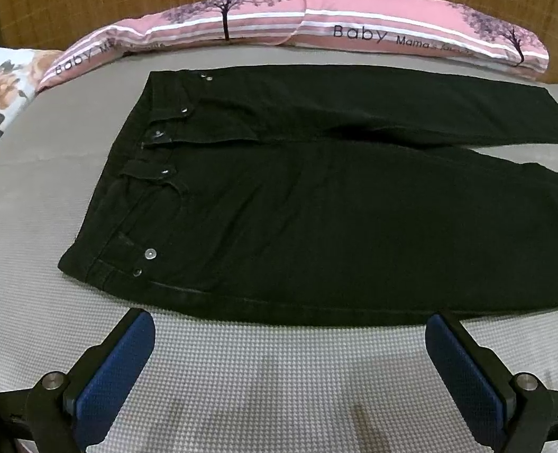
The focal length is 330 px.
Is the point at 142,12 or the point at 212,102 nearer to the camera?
the point at 212,102

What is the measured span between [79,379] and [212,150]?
0.963ft

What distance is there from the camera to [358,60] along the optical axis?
0.499 metres

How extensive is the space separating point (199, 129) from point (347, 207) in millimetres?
192

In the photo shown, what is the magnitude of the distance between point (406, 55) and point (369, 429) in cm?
59.4

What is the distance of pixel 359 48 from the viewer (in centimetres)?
51.1

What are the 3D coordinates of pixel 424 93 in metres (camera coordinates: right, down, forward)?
(0.218, -0.200, 0.426)

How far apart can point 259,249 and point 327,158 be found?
0.125 metres

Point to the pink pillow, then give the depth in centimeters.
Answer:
[314,23], 47.9 centimeters

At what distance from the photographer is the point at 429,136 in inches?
13.62

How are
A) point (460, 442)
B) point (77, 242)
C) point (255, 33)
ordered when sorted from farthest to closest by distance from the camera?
point (255, 33), point (77, 242), point (460, 442)

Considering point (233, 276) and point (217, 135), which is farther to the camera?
point (217, 135)

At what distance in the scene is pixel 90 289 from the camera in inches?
9.83

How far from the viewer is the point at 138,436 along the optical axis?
17.5cm

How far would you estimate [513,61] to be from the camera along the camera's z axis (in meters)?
0.472

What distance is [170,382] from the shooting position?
0.667 ft

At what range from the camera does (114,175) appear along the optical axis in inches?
12.62

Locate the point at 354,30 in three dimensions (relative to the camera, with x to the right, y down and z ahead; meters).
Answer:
(0.129, -0.340, 0.484)
